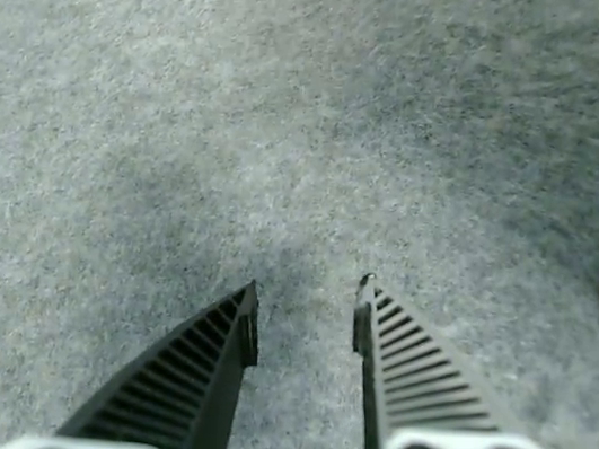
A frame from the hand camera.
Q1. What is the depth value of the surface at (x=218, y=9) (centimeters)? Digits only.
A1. 25.8

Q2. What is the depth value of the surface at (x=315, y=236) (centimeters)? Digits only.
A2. 19.6

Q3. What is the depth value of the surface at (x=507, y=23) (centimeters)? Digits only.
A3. 20.4

